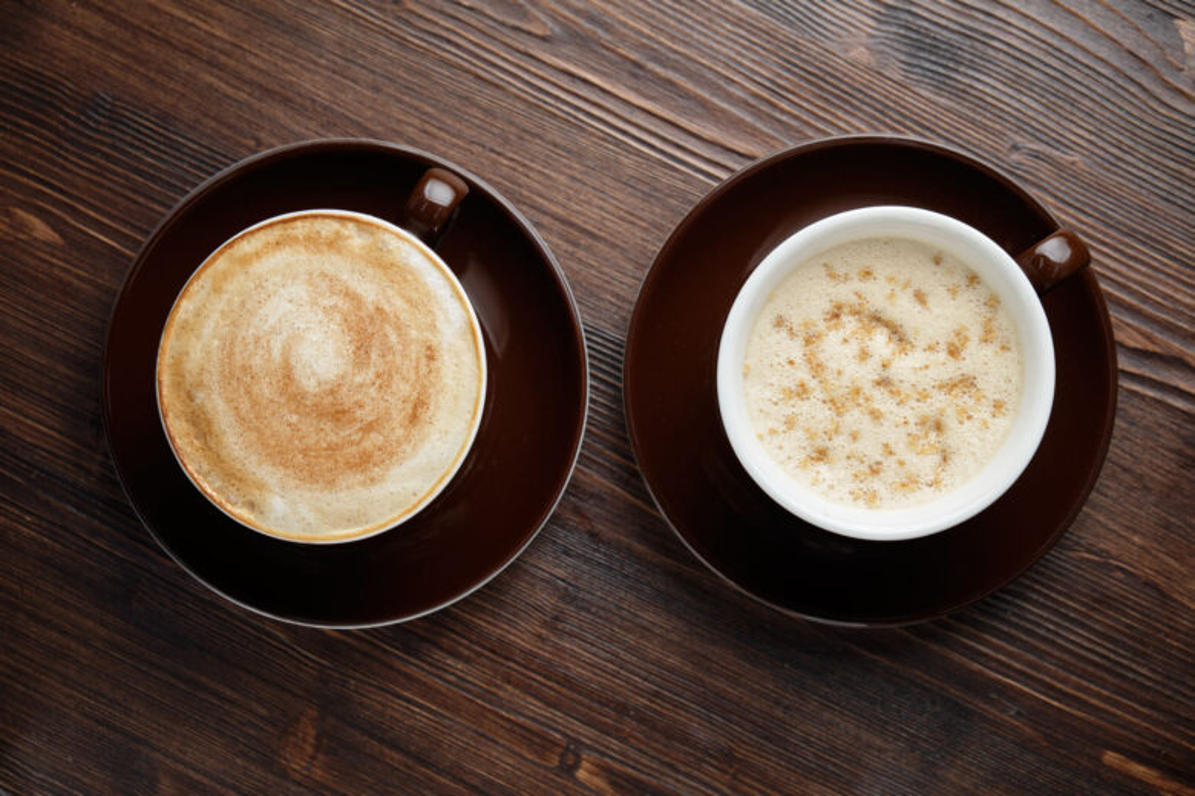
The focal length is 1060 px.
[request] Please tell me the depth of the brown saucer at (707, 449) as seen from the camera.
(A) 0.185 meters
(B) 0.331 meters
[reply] B
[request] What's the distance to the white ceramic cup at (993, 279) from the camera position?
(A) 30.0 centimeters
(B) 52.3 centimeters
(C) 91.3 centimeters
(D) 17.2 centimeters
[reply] A
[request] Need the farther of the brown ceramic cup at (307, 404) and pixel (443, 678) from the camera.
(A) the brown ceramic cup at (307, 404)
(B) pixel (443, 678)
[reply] B
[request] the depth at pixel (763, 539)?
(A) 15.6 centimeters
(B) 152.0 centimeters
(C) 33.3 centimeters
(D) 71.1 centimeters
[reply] C
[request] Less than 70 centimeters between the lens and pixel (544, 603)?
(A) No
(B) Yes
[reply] B
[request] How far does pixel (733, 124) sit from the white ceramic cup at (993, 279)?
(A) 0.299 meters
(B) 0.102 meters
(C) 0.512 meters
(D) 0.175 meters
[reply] B
